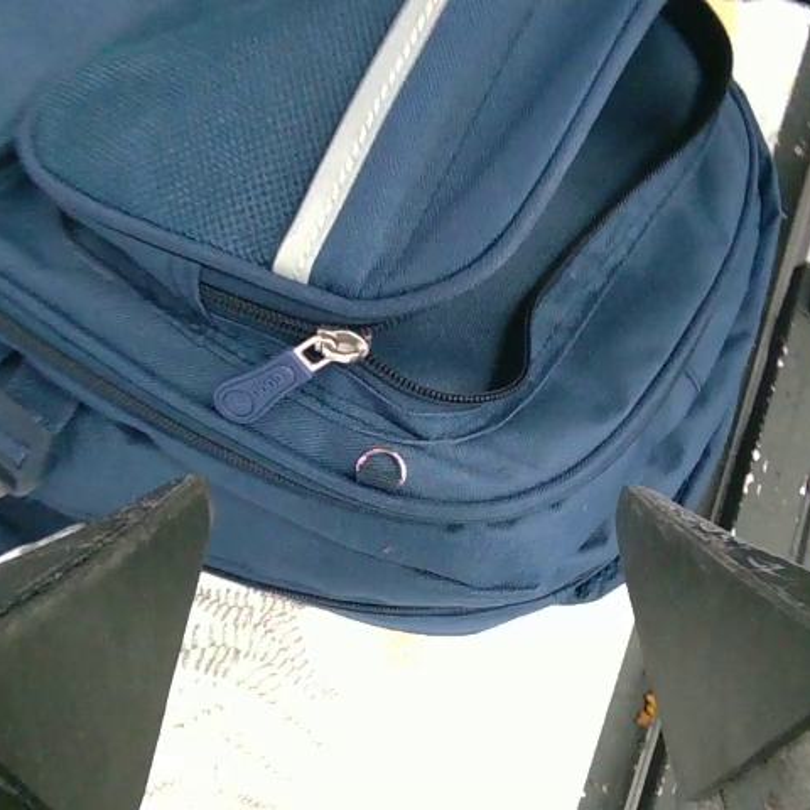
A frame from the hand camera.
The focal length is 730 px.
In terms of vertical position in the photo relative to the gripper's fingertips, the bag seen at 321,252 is further up.
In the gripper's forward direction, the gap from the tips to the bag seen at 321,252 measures 5.2 centimetres.
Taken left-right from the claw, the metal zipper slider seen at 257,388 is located 3.8 centimetres left.
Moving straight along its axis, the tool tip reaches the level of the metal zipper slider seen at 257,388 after 4.1 centimetres.
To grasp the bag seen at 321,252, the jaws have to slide left.
